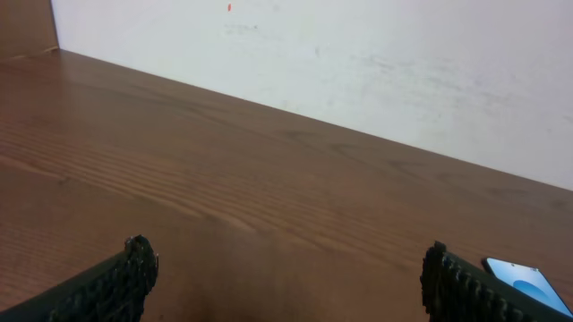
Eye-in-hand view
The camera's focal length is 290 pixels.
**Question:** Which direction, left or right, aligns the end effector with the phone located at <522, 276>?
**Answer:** Easy: right.

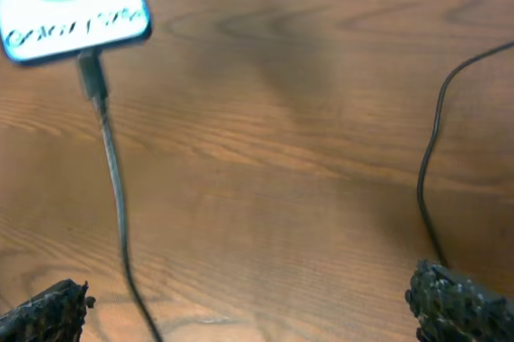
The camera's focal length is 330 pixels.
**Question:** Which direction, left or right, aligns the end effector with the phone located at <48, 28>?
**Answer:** Easy: left.

